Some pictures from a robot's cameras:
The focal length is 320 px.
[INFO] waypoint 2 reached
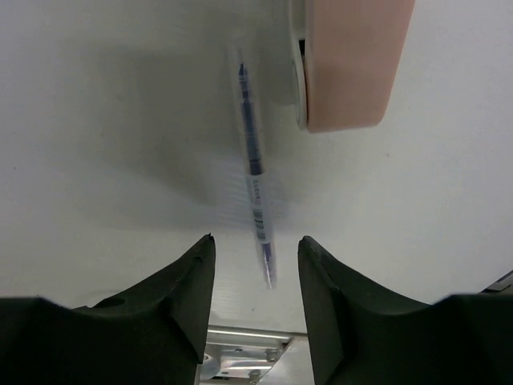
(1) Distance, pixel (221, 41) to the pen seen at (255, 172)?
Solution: 5.5cm
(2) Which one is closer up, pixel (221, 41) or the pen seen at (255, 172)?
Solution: Pixel (221, 41)
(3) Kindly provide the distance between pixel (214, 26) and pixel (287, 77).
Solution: 3.0cm
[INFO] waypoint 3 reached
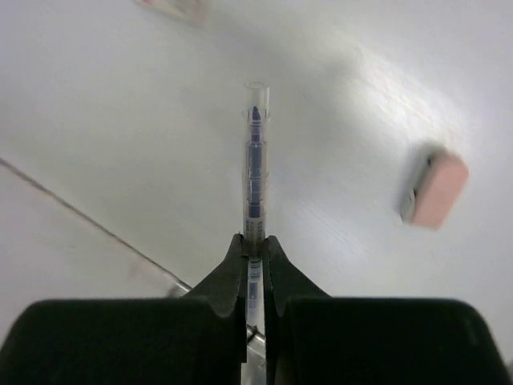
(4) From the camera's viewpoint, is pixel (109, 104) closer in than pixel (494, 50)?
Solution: No
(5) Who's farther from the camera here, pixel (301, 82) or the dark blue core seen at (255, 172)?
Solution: Pixel (301, 82)
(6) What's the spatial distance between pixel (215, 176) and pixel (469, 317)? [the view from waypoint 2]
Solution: 12.1cm
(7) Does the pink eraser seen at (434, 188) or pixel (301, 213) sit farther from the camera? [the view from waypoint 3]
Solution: Pixel (301, 213)
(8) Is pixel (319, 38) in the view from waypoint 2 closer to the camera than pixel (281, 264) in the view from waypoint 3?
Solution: Yes
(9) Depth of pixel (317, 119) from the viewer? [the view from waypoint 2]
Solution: 9.2cm
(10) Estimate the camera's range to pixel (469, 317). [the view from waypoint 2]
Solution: 3.4cm
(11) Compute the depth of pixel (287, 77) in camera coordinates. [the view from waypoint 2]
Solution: 11.3cm
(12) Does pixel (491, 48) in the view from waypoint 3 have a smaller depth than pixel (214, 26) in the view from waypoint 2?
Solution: No
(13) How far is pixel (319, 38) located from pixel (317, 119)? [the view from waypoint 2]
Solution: 2.5cm
